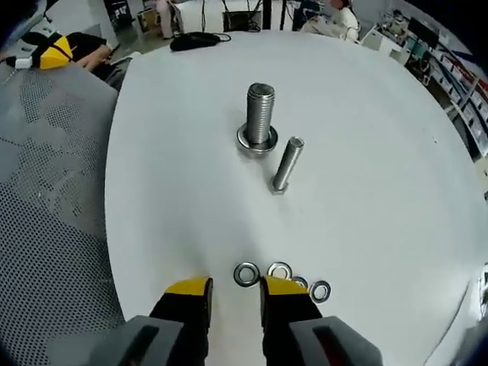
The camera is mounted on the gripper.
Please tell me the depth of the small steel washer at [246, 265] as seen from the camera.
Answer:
The distance from the camera to the small steel washer at [246, 265] is 13.0 centimeters.
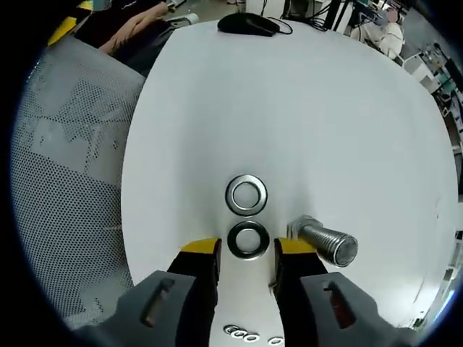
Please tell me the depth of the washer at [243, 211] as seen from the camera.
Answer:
The distance from the camera to the washer at [243, 211] is 13.0 centimeters.
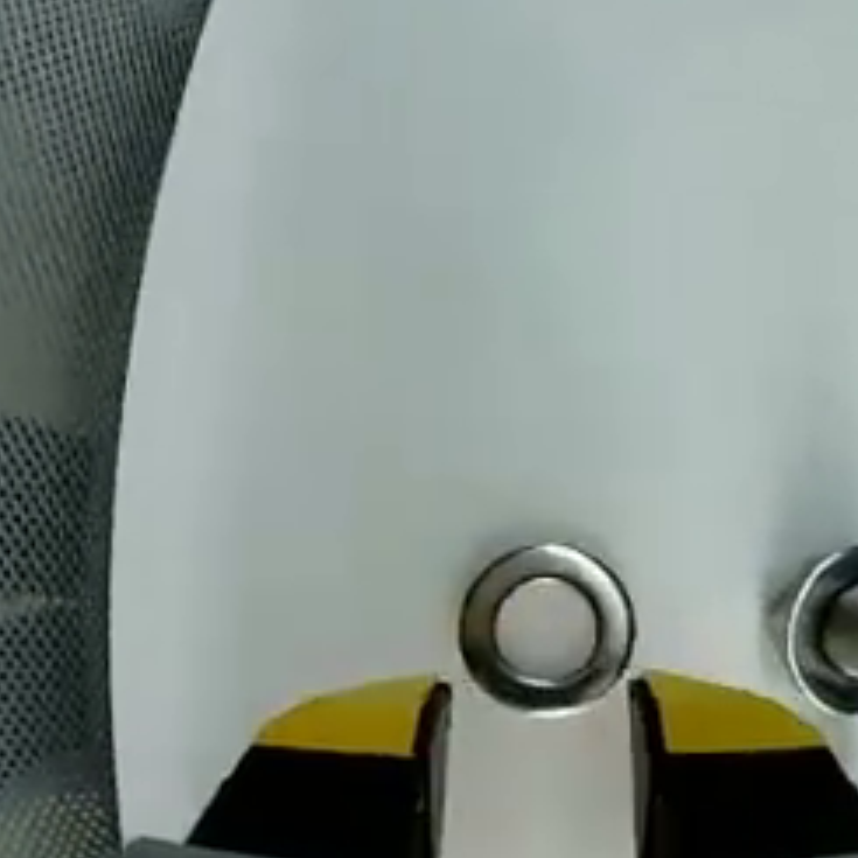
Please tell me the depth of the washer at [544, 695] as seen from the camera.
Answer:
The distance from the camera to the washer at [544, 695] is 14.1 centimeters.
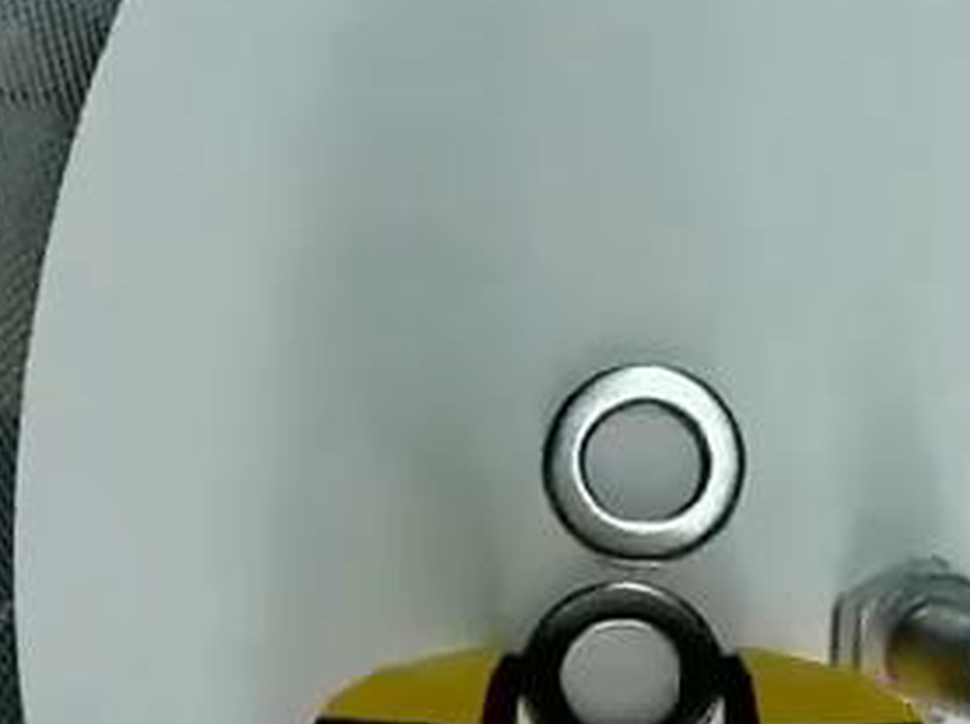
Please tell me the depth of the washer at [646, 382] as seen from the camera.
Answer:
The distance from the camera to the washer at [646, 382] is 13.9 centimeters.
